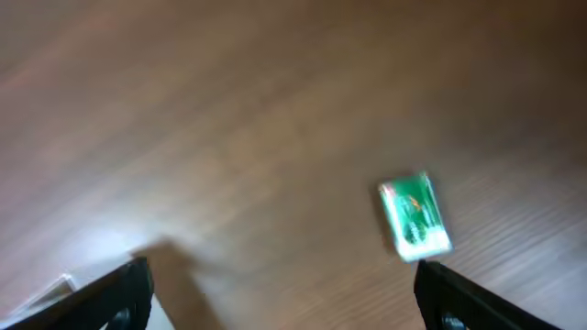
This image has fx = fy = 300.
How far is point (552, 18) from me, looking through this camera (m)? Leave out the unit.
0.373
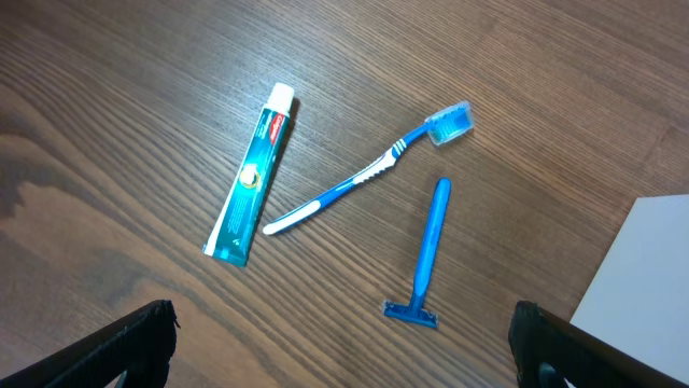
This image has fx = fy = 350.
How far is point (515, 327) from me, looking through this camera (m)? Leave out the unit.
0.094
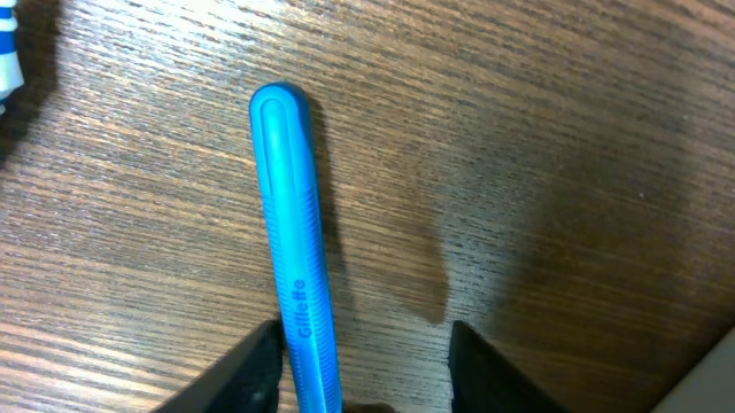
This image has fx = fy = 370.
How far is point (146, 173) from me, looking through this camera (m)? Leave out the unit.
0.082
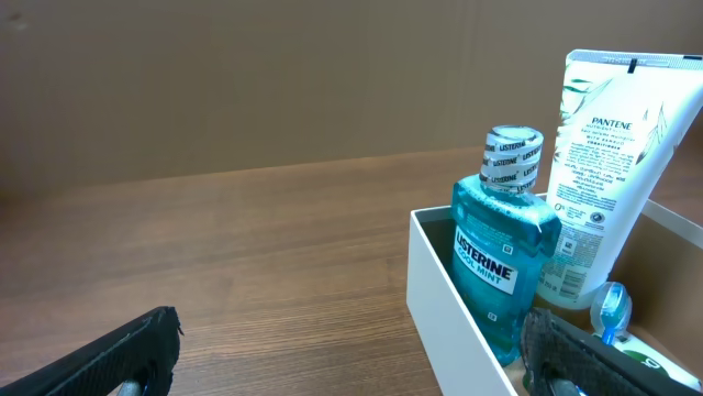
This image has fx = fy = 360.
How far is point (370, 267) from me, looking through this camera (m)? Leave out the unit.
0.377
